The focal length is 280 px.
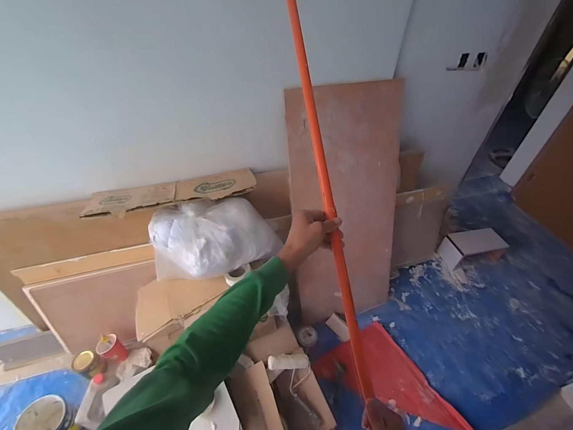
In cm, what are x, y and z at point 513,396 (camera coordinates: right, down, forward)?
(116.6, 93.3, 143.3)

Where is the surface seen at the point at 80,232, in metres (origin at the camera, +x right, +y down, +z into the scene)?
(-0.890, 0.073, 1.230)

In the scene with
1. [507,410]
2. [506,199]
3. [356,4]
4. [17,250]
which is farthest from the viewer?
[506,199]

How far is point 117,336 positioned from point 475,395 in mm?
1842

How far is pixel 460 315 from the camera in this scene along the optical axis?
173.0 cm

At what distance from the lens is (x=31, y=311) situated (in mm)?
1371

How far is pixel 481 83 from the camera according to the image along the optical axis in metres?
1.43

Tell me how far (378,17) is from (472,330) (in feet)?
5.67

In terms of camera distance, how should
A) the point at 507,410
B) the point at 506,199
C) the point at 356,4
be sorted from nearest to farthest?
the point at 356,4 → the point at 507,410 → the point at 506,199

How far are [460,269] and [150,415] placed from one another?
2.15 meters

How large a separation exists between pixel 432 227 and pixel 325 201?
1576 millimetres

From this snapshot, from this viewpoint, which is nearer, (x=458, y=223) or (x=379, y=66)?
(x=379, y=66)

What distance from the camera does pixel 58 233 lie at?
1.19 metres

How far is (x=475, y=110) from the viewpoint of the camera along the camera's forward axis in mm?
1571

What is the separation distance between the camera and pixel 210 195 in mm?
1106

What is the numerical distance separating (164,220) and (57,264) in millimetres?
564

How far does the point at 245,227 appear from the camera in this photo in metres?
1.16

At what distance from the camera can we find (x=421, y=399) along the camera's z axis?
4.630 feet

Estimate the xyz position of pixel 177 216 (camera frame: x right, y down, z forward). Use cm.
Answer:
(-43.5, 0.7, 113.7)

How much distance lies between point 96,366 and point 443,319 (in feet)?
6.26

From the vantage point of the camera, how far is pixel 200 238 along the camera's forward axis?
42.41 inches

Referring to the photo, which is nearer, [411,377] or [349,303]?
[349,303]

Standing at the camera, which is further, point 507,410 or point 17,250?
point 507,410
